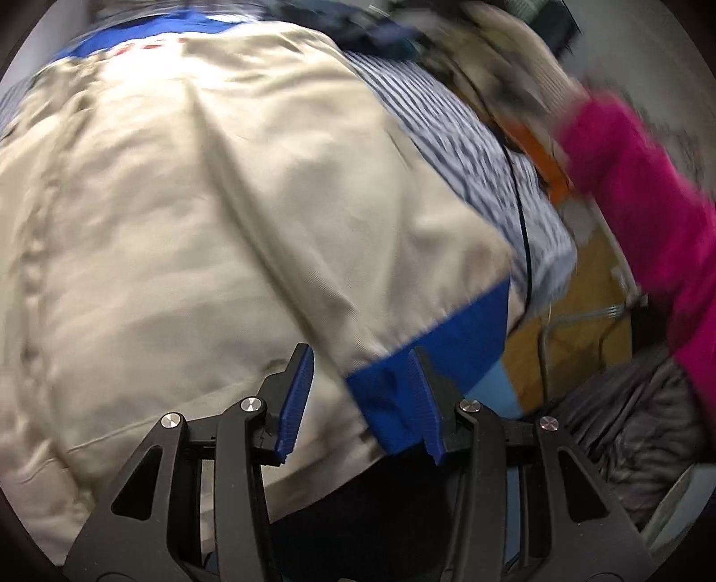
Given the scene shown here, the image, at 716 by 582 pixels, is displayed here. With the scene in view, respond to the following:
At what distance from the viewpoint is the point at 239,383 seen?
4.59 inches

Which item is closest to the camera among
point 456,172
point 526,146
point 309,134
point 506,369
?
point 309,134

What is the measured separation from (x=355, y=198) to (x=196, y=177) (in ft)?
0.365

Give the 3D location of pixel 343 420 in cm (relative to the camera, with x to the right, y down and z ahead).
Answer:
(-0.9, 7.3, 13.1)

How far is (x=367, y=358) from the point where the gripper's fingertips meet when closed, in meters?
0.014

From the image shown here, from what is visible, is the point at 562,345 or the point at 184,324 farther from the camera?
the point at 562,345

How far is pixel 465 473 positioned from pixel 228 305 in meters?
0.127

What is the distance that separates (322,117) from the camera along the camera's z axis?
0.214m

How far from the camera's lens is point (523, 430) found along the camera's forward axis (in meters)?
0.064

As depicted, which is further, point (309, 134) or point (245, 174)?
point (309, 134)

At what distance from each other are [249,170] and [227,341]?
4.13 inches

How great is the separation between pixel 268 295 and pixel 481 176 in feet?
1.031

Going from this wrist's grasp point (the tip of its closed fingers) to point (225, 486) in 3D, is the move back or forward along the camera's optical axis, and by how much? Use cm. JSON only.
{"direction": "back", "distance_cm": 8.7}

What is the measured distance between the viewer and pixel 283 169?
0.163m

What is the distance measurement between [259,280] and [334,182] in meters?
0.086

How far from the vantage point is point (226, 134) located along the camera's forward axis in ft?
0.512

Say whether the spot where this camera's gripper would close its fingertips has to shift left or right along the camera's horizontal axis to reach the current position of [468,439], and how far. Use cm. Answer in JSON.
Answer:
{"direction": "right", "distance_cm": 3.1}

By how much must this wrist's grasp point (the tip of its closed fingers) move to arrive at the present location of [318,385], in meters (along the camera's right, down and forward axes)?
(-0.022, 0.020, 0.004)

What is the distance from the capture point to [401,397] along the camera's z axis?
138mm

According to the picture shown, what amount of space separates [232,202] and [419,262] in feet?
0.420

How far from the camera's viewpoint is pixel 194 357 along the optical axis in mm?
110

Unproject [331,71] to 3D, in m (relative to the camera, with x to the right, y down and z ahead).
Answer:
(-0.035, -0.252, 0.255)

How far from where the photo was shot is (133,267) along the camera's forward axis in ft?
0.362

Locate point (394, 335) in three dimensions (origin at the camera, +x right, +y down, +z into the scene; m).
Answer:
(0.019, 0.031, 0.153)

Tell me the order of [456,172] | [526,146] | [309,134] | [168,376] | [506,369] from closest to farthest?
[168,376]
[309,134]
[456,172]
[506,369]
[526,146]

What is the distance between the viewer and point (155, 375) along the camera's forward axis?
0.098m

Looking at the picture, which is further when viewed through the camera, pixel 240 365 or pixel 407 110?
pixel 407 110
